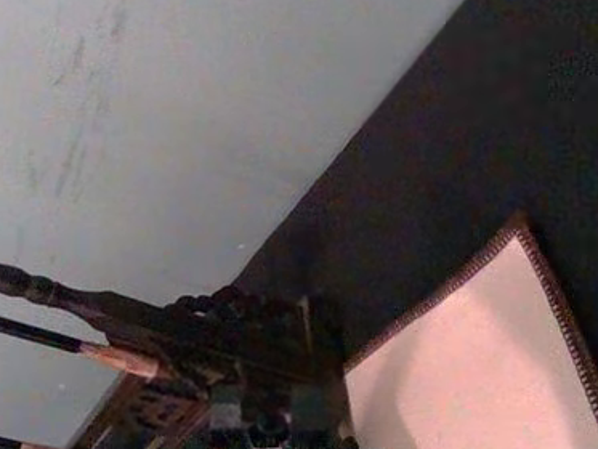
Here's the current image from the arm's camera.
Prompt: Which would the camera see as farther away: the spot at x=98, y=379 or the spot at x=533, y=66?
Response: spot at x=98, y=379

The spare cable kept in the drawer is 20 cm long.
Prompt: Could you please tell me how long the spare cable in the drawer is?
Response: 20 cm

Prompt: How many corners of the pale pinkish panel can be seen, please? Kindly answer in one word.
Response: One

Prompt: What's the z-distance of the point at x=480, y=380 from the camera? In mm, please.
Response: 256

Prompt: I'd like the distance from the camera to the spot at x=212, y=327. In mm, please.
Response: 310

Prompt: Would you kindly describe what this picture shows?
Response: A pale grey surface with faint smudges meets a black area, with a pale pinkish panel with a stitched brown border at the lower right and dark, ornate-looking objects and slim rods at the lower left.

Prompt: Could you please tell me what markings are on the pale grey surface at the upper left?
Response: Faint dark smudges

